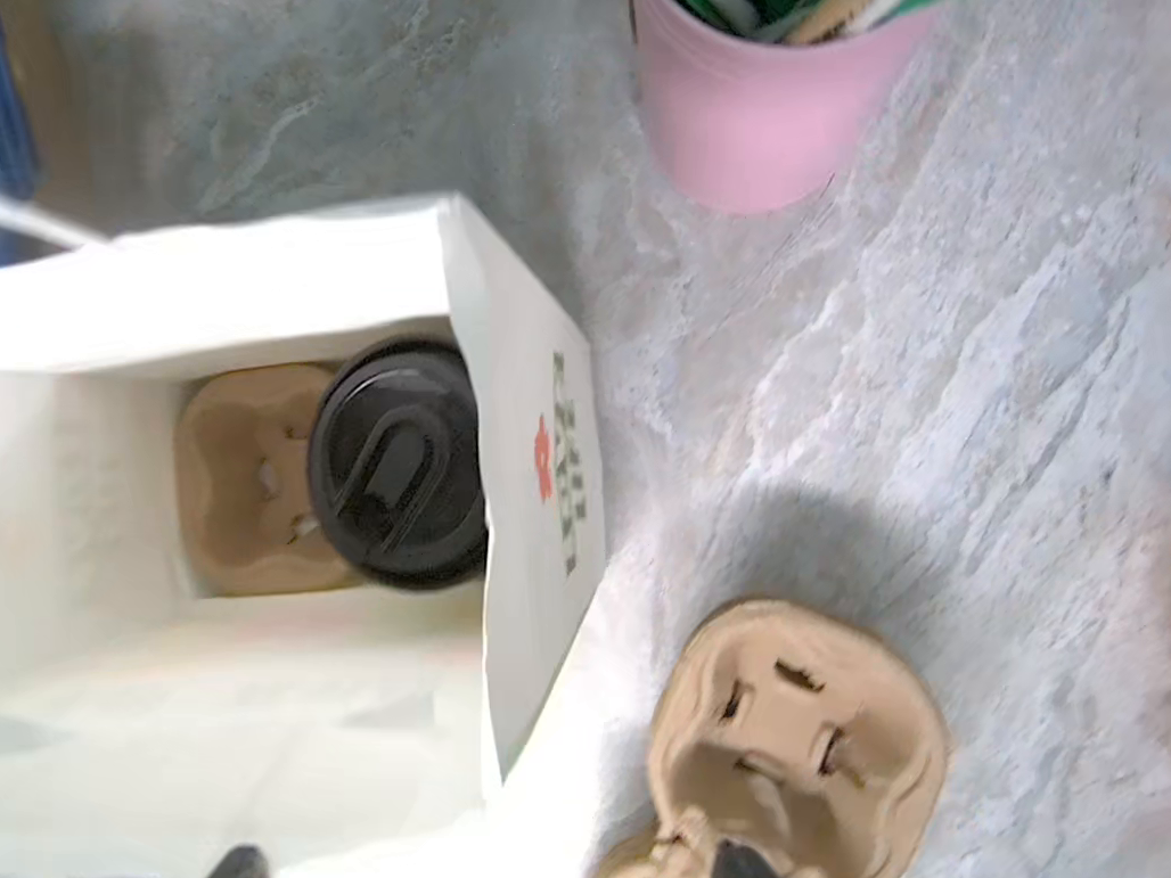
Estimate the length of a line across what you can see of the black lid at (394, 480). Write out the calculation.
Physical span ≈ 8.0 cm
Edge pixels: (383, 346), (403, 588)
Apparent span = √((403 − 383)² + (588 − 346)²) = 243 px
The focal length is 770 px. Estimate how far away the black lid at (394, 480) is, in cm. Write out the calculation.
Distance from the camera = focal length × physical span ÷ apparent span = 770 × 8.0 ÷ 243 = 25.3 cm
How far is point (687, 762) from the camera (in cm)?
33.7
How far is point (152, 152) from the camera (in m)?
0.456
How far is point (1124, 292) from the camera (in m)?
0.342
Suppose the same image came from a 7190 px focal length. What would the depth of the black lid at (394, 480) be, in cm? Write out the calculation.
Distance from the camera = focal length × physical span ÷ apparent span = 7190 × 8.0 ÷ 243 = 236.7 cm
